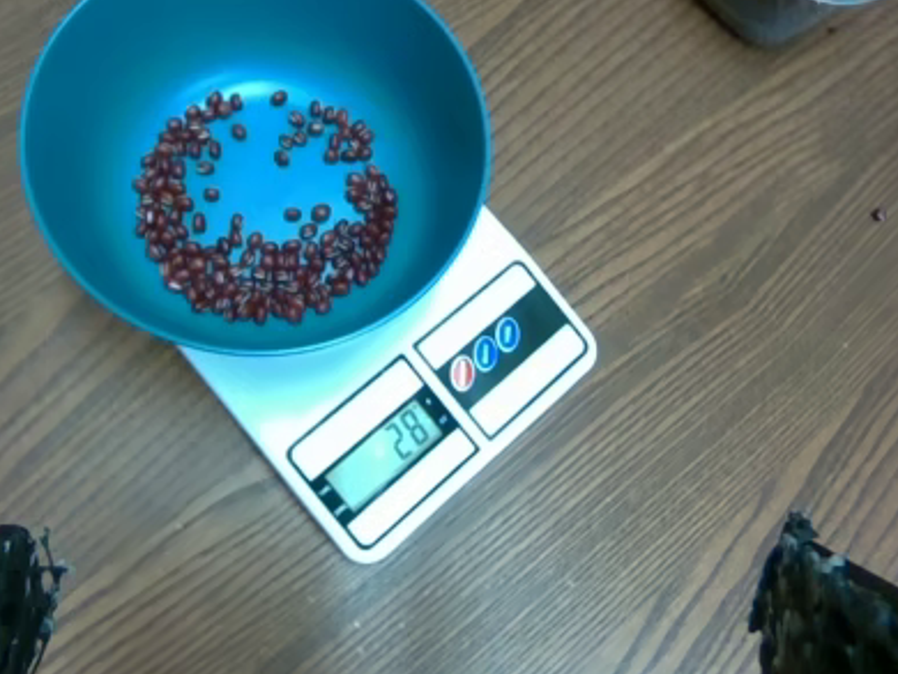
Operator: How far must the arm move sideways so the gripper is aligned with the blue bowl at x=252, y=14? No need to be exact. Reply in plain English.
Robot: I need to move sideways to line up with the blue bowl at x=252, y=14, and the move is 3 in left.
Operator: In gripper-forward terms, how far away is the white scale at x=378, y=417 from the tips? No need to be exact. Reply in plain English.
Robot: Along where the gripper points, the separation between its tips and the white scale at x=378, y=417 is 8 in.
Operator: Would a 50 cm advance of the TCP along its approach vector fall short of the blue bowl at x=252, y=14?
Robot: No
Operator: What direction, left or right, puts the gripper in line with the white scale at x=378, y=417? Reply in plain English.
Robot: Relative to my fingers, the white scale at x=378, y=417 is on my left.
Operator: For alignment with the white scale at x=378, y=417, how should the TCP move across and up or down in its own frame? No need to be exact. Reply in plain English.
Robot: The in-plane displacement from the gripper axis to the white scale at x=378, y=417 amounts to 1 in left and 5 in down.
